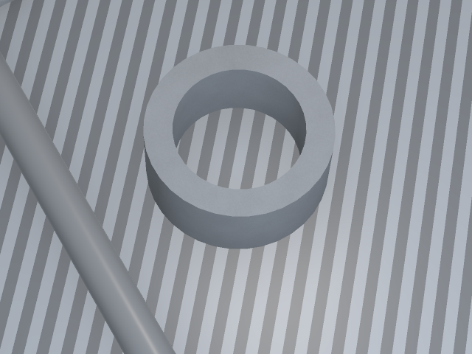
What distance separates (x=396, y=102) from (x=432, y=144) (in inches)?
1.38

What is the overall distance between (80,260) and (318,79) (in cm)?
19.1

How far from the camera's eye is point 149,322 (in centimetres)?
81.7

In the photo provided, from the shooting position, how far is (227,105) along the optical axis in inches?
35.28

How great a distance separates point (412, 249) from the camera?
0.864m

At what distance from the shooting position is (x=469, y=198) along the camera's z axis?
879mm

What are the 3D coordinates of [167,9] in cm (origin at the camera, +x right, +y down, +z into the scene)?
(-4.3, -10.5, 92.9)

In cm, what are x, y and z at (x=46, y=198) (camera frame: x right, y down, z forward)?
(-10.8, 1.2, 84.8)

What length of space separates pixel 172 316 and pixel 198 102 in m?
0.129

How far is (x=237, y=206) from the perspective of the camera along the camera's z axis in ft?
2.694

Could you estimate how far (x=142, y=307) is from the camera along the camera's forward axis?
822 mm

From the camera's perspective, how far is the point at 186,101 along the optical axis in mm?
860

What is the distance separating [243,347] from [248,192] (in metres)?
0.088

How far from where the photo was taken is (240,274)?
85.5cm

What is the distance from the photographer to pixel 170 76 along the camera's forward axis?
85.4 centimetres

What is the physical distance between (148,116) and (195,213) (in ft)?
0.205

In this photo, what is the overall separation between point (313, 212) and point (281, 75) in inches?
3.29

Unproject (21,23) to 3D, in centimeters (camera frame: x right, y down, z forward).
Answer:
(-13.3, -9.5, 92.2)
